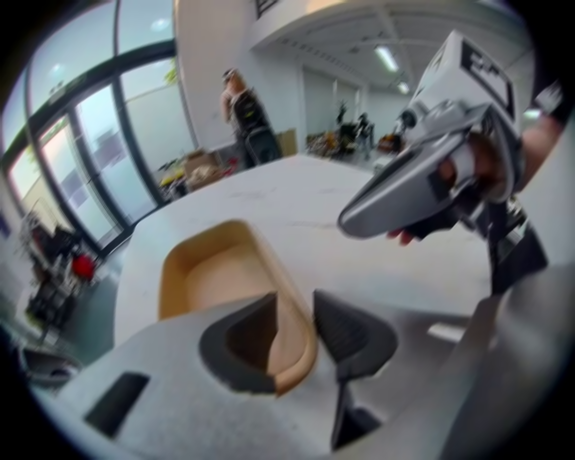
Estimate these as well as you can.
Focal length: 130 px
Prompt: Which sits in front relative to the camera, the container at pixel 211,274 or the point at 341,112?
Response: the container at pixel 211,274

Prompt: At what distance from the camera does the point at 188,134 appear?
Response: approximately 1.62 m

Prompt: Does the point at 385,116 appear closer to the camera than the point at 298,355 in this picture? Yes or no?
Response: no

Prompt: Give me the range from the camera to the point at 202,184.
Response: approximately 1.40 m

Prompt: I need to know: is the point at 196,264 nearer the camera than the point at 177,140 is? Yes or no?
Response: yes

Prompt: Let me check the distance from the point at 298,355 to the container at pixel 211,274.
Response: approximately 0.14 m

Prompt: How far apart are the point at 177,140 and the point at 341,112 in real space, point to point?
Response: approximately 4.16 m

